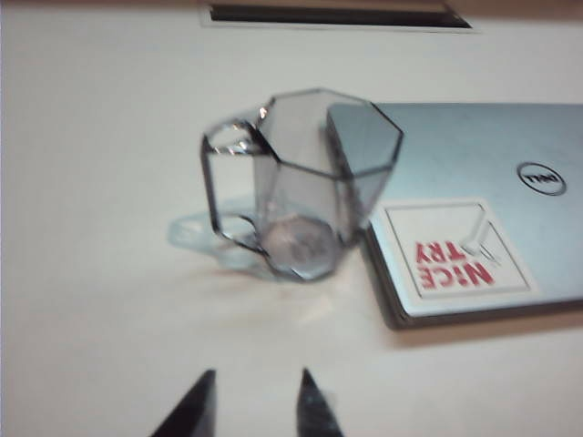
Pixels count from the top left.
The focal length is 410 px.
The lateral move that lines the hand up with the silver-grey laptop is 13.1 cm right.
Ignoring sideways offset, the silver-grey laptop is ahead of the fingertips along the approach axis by 18.7 cm.
